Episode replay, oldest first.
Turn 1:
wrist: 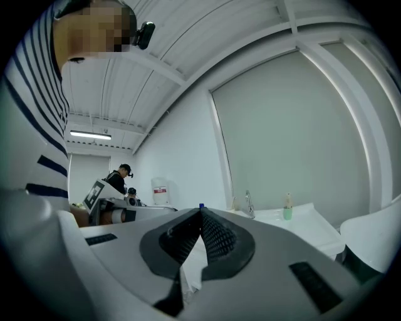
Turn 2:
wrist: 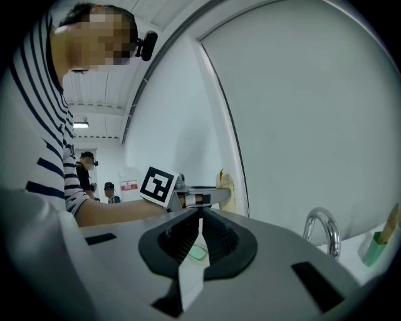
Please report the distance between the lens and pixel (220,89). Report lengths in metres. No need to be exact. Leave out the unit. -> 0.5
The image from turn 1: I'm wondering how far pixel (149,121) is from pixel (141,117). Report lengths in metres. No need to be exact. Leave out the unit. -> 0.2
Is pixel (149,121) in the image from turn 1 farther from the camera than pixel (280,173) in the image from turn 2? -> yes
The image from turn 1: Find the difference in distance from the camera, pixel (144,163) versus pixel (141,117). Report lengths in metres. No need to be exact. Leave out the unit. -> 0.6
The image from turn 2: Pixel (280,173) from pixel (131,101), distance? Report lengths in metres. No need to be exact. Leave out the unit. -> 2.3
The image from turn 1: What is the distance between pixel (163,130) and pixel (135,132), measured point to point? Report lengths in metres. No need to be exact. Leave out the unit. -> 1.0
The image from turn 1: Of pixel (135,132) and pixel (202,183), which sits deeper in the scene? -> pixel (135,132)
